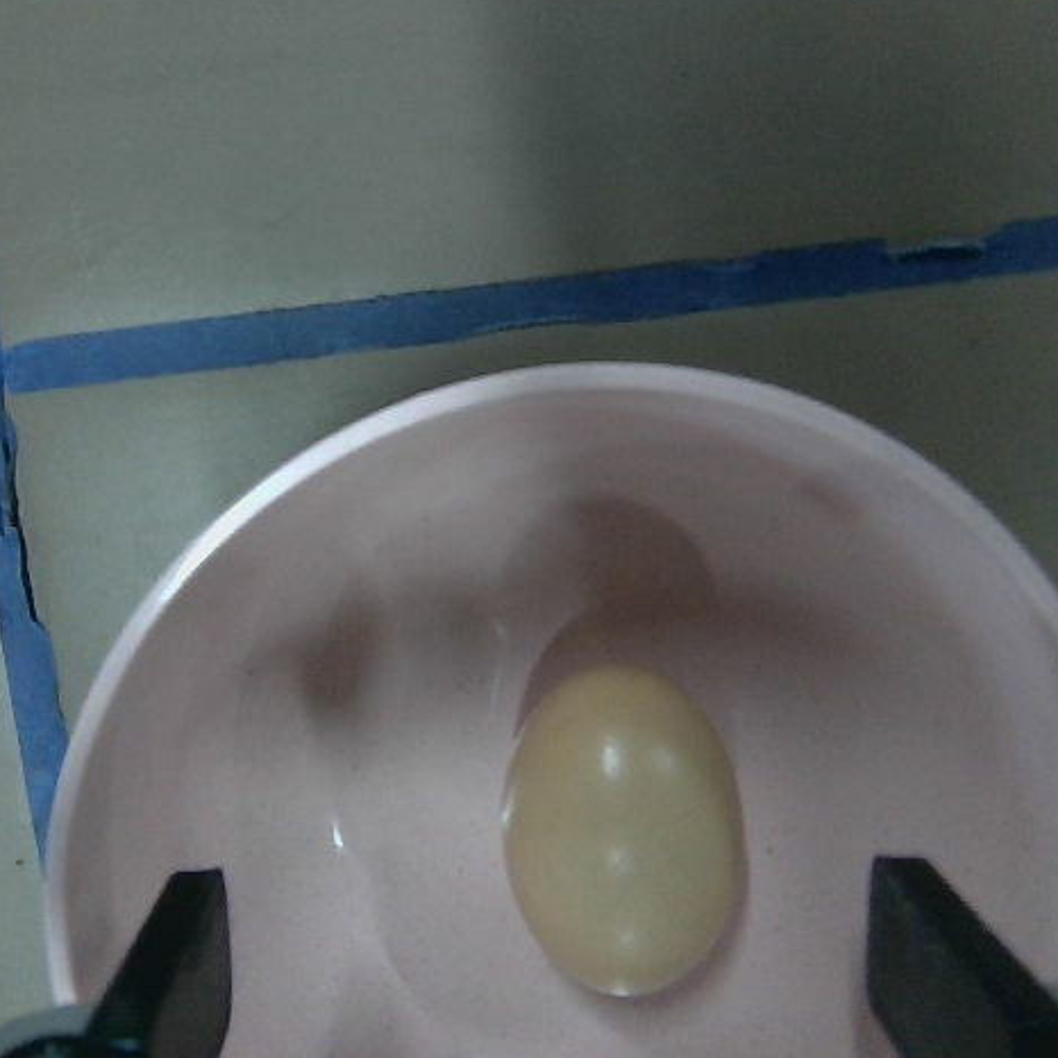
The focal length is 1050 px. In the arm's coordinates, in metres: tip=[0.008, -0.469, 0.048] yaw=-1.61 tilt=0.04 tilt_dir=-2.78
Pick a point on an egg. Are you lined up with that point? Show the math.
Egg: pixel (620, 798)
Going straight down, the gripper lands at: (529, 838)
Offset right in the picture ≈ 0.015 m
Offset up in the picture ≈ 0.009 m
Picture right, in the arm's axes = (cos(yaw), sin(yaw)) = (cos(-1.61), sin(-1.61)) = (-0.039, -0.999)
Picture up, in the arm's axes = (-sin(yaw), cos(yaw)) = (0.999, -0.039)
Move = offset right × picture right + offset up × picture up = 0.015 × (-0.039, -0.999) + 0.009 × (0.999, -0.039) = (0.008, -0.015) m
Target = tip + move = (0.008, -0.469) + (0.008, -0.015) = (0.016, -0.484) m
Length of the move = √(0.008² + (-0.015)²) = 0.017 m
Lined up (within 0.02 m)? 0.017 < 0.02, so yes
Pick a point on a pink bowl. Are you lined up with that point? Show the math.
Pink bowl: pixel (307, 704)
Going straight down, the gripper lands at: (529, 838)
Offset right in the picture ≈ -0.040 m
Offset up in the picture ≈ 0.017 m
Picture right, in the arm's axes = (cos(yaw), sin(yaw)) = (cos(-1.61), sin(-1.61)) = (-0.039, -0.999)
Picture up, in the arm's axes = (-sin(yaw), cos(yaw)) = (0.999, -0.039)
Move = offset right × picture right + offset up × picture up = -0.040 × (-0.039, -0.999) + 0.017 × (0.999, -0.039) = (0.019, 0.039) m
Target = tip + move = (0.008, -0.469) + (0.019, 0.039) = (0.027, -0.430) m
Length of the move = √(0.019² + 0.039²) = 0.043 m
Lined up (within 0.02 m)? 0.043 ≥ 0.02, so no
